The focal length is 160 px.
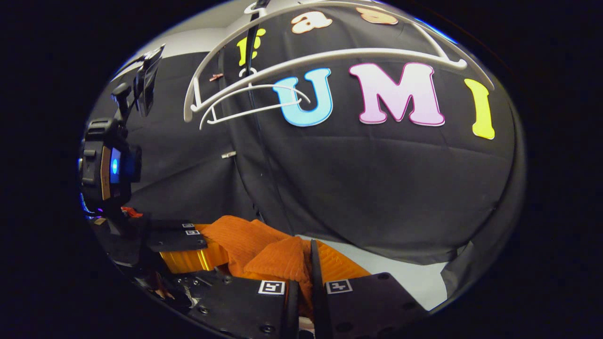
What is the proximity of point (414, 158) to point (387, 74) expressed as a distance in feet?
1.313

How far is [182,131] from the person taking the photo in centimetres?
72.9

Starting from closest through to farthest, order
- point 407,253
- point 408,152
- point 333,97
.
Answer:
point 408,152 → point 333,97 → point 407,253

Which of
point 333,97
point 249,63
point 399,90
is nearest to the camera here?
point 249,63

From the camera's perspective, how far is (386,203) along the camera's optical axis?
66.6 cm

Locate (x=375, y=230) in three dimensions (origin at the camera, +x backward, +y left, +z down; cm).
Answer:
(-78.4, -44.6, 39.9)

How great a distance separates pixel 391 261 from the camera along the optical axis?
2.565 feet

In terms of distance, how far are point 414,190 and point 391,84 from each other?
0.524 m

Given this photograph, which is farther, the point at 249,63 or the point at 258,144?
the point at 258,144

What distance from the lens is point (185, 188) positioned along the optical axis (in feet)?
2.884

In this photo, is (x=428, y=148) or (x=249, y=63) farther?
(x=428, y=148)

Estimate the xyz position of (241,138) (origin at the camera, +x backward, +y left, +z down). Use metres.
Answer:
(-0.944, 0.414, -0.271)

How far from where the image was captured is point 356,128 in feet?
1.924

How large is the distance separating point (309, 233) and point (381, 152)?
0.975 meters

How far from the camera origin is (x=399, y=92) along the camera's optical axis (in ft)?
1.315

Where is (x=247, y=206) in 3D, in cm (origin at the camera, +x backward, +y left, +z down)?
(-112.7, 44.7, 30.5)

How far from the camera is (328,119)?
0.635 metres

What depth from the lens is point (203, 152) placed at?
0.845m

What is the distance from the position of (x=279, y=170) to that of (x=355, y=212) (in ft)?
1.844

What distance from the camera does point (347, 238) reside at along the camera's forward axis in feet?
3.115

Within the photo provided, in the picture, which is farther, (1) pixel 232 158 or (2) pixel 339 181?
(1) pixel 232 158

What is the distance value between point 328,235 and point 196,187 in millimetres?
1089

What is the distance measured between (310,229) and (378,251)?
58.0 centimetres
